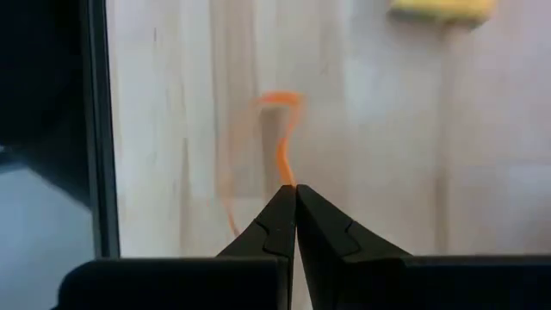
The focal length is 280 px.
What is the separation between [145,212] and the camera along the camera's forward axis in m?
0.170

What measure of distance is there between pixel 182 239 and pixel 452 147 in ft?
0.485

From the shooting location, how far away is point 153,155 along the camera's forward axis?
16.7 centimetres

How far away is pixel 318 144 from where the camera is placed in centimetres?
14.0

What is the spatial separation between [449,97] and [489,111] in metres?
0.017

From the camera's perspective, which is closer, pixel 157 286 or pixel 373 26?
pixel 157 286

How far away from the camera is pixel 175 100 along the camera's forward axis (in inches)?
6.39

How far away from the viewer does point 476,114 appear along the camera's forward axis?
0.397ft

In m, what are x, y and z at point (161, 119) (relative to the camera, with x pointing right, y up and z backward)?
(-0.066, 0.020, -0.165)

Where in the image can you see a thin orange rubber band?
(284, 155)

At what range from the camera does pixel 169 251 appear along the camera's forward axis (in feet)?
0.545

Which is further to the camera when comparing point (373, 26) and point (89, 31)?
point (89, 31)

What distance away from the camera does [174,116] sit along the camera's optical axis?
16.3 cm

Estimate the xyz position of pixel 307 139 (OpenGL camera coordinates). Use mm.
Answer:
(17, 7, -142)

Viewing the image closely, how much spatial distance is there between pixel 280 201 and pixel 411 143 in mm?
75

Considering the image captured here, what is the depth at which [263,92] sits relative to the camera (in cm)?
14.8

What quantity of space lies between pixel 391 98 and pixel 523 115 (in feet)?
0.174

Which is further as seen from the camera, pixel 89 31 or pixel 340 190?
pixel 89 31
